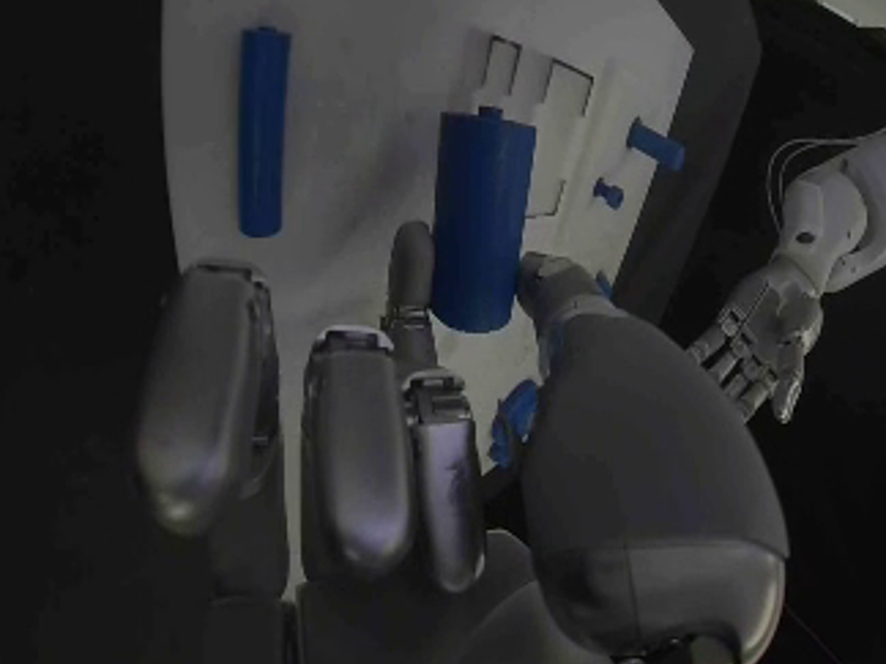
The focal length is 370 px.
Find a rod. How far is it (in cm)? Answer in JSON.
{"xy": [261, 124], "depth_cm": 8.7}
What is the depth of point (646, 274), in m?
0.475
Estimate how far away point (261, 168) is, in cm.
9.3
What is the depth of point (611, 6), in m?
0.185
